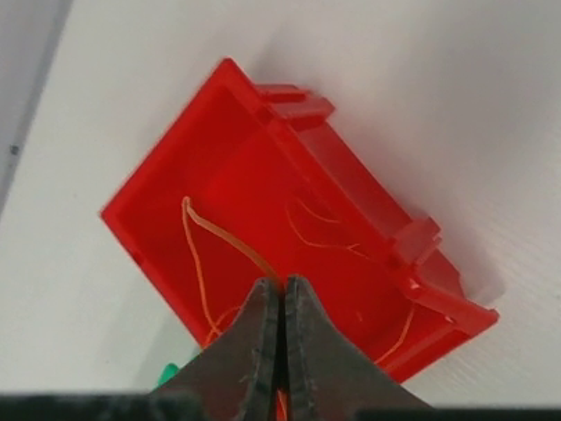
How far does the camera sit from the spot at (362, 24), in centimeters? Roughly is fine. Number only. 33
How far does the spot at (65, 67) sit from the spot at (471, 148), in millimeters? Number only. 288
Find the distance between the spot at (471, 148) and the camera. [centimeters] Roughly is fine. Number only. 31
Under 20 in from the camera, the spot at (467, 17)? Yes.
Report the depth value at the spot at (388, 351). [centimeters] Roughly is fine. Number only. 31
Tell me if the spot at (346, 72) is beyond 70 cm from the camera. No.
